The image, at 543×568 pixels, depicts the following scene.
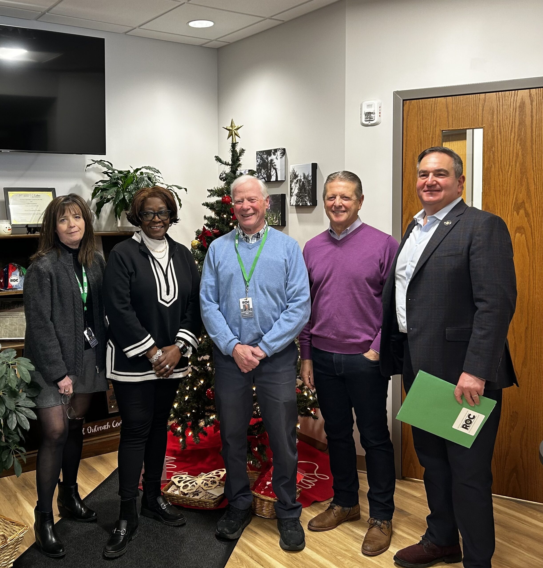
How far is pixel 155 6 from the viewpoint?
140 inches

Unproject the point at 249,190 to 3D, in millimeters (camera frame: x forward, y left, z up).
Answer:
(2561, 99, 411)

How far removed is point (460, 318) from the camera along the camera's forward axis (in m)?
2.15

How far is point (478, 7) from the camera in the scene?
2.91 meters

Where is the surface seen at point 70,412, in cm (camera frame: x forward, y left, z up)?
(260, 90, -58)

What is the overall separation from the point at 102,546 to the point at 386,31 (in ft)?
9.87

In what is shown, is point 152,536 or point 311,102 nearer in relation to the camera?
point 152,536

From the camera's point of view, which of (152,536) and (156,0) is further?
(156,0)

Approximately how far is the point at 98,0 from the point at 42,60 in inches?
20.3

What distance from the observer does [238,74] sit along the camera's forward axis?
437cm

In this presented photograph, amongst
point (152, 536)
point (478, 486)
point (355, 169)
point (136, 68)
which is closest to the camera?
point (478, 486)

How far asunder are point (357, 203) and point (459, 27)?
3.86 feet

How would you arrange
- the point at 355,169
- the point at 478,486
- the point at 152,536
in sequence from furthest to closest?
the point at 355,169 → the point at 152,536 → the point at 478,486

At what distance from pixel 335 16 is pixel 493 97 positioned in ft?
3.73

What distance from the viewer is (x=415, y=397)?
218 centimetres

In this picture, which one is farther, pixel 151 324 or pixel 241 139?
pixel 241 139

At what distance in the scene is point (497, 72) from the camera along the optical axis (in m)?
2.90

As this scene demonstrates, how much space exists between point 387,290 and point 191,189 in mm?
2543

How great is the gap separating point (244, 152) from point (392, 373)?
224 cm

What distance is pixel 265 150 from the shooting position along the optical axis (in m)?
4.14

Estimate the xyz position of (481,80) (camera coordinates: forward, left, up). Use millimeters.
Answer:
(2951, -1068, 1038)

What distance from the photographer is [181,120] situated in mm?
4465

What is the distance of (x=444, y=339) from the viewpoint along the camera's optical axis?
217 cm
